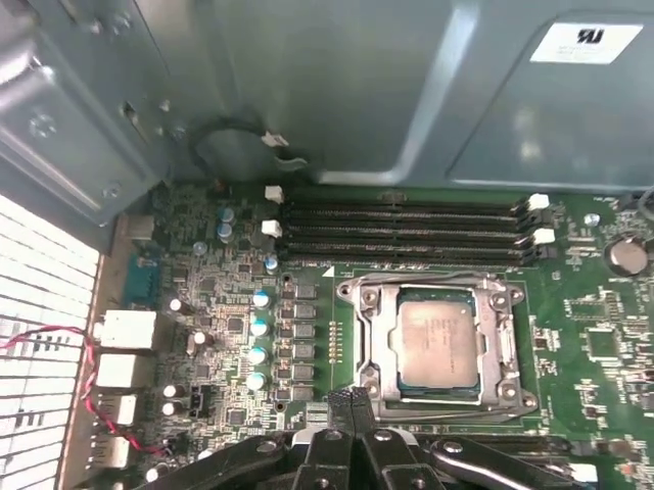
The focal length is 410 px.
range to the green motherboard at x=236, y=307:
21.8 centimetres.
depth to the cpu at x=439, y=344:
20.6 centimetres.
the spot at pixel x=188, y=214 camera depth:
23.3 centimetres.
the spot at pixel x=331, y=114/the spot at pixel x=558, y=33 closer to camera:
The spot at pixel x=558, y=33.
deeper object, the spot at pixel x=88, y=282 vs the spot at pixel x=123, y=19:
The spot at pixel x=88, y=282.
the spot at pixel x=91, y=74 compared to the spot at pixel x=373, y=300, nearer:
The spot at pixel x=91, y=74.
